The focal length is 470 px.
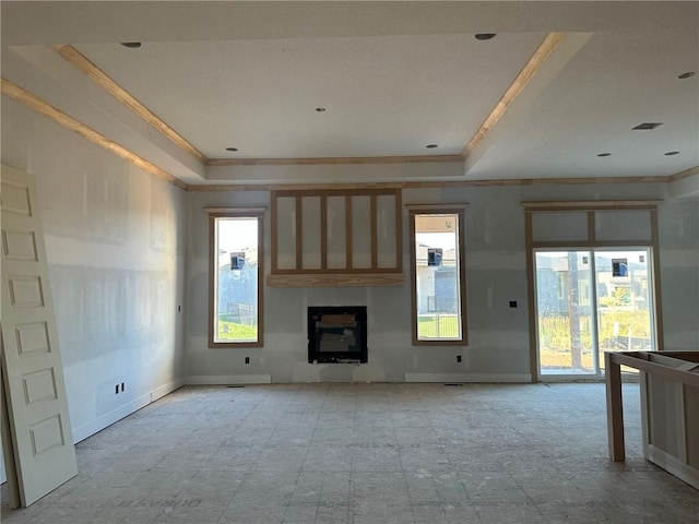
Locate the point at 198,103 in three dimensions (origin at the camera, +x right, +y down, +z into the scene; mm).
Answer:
(-1495, -1571, 4621)

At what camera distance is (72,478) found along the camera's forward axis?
352 centimetres

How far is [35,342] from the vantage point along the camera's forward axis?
349cm

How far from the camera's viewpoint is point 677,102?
163 inches

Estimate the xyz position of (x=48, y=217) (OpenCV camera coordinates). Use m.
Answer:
(-2.61, -0.38, 4.05)

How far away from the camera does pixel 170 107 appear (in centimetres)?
473

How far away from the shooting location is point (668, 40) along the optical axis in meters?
3.02

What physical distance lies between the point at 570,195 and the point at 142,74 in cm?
611

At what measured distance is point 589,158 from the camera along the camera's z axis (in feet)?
19.8

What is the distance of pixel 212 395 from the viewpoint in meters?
6.32

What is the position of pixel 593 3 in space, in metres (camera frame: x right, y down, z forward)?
(1.35, -1.42, 2.58)

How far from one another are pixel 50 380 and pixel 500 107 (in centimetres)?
473

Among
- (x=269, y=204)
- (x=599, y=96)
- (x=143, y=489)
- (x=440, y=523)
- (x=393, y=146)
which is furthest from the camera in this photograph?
(x=269, y=204)

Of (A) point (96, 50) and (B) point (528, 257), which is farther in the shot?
(B) point (528, 257)

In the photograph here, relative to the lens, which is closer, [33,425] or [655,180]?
[33,425]

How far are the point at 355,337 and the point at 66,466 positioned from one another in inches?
169

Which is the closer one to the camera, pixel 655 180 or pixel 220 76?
pixel 220 76

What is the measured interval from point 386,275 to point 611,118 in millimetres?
3576

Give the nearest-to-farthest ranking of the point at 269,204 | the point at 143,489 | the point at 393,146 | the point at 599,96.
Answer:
the point at 143,489
the point at 599,96
the point at 393,146
the point at 269,204

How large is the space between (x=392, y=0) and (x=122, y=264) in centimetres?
428

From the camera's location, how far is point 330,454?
3990 mm

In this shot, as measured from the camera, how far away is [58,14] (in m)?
2.59

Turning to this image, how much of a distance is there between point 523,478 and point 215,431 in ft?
9.53
